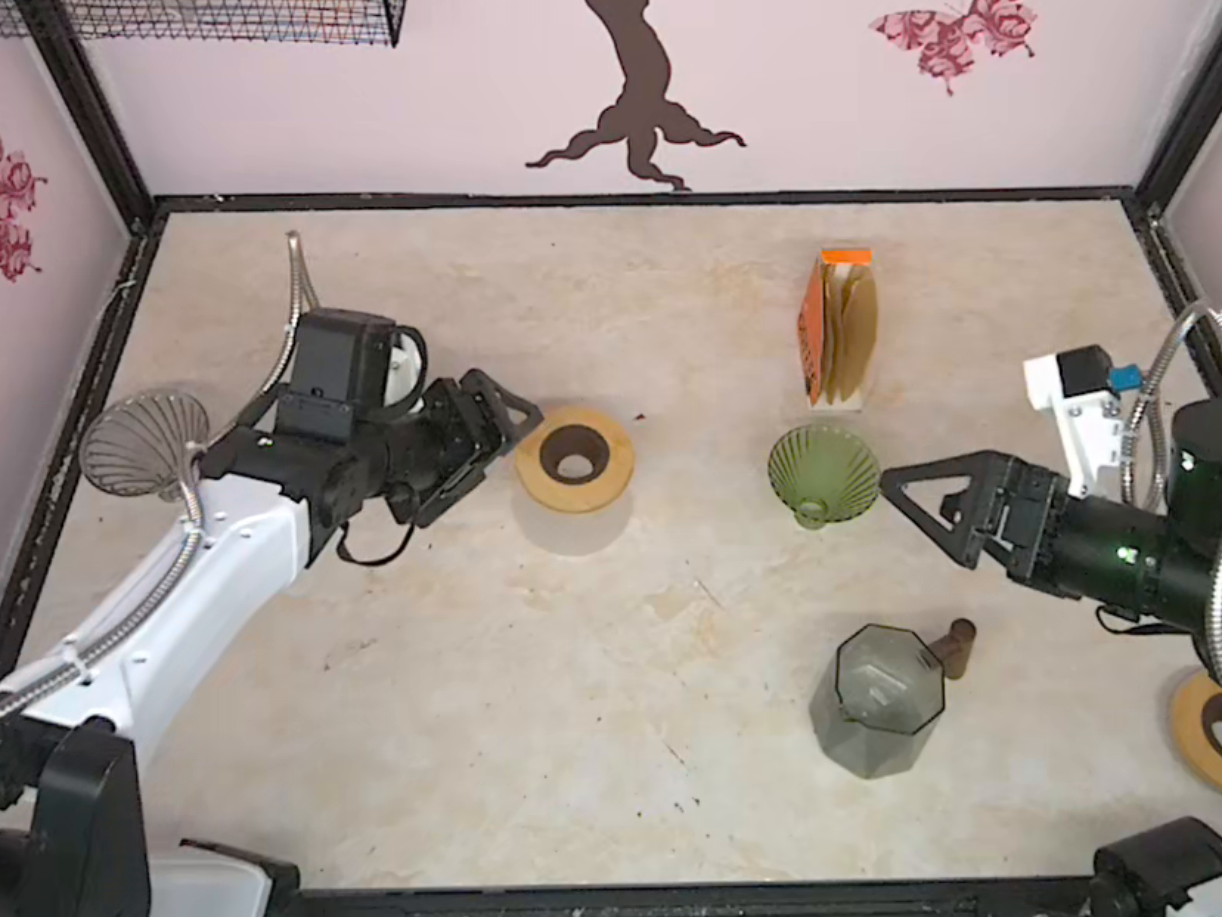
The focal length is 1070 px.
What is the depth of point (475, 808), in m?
0.823
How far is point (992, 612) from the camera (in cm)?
92.6
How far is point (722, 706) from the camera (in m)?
0.874
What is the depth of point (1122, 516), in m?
0.595
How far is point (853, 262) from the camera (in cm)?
104.7
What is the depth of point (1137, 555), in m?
0.577
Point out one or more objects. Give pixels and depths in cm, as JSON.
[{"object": "brown paper filter stack holder", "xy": [840, 299], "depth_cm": 104.5}, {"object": "grey glass server with knob", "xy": [880, 697], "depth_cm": 92.0}]
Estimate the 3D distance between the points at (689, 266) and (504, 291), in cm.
20.4
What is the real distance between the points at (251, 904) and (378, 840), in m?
0.187
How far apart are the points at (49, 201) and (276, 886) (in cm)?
70.7
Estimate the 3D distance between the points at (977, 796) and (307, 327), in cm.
62.5
